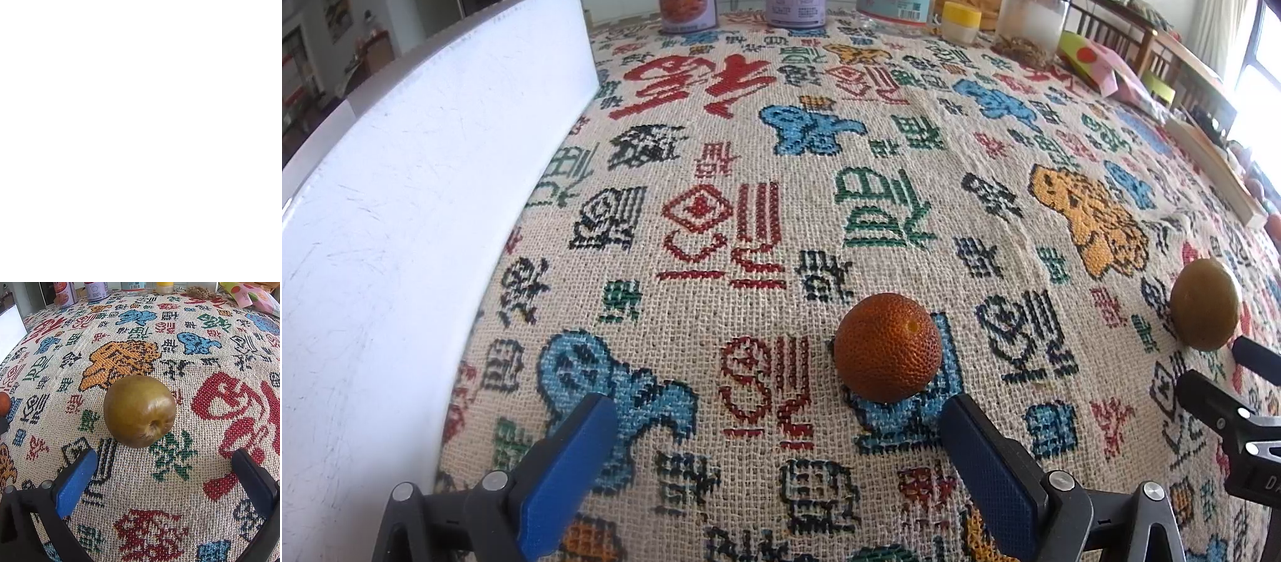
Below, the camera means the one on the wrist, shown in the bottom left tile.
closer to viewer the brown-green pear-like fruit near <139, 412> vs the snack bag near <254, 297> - The brown-green pear-like fruit
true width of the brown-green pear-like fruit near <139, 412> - 4.6 cm
